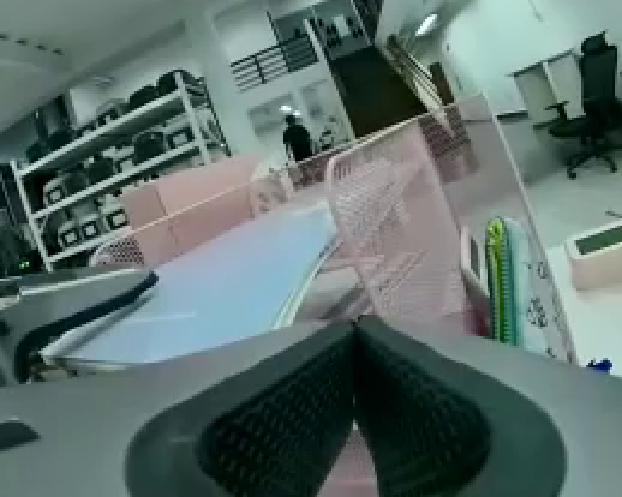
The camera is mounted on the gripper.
**From where the camera is, is point (344, 34) the more distant one compared to point (46, 200)? Answer yes or no.**
yes

**I need the actual distance from point (152, 142) to point (344, 34), not the on-screen one. Tell me briefly.**
405 cm

**How far from the camera would you say point (224, 121) is? Answer in a sentence.**
It's roughly 312 cm from the lens.

**What's the z-distance of point (534, 171) from the camera? Tell me briefly.**
About 321 cm.

**Estimate the distance between the camera and point (152, 142). Tell me briefly.**
Estimated at 292 cm.

**Measure the straight-line distance from point (46, 200) to point (58, 118). Tell me briefly.**
~346 cm

**From this vantage point, how far off is point (87, 18)? Tell me briefly.**
Roughly 257 cm from the viewpoint.

**Can you tell how far point (58, 118) is from the camera? Answer in a sentence.**
It's about 559 cm away.

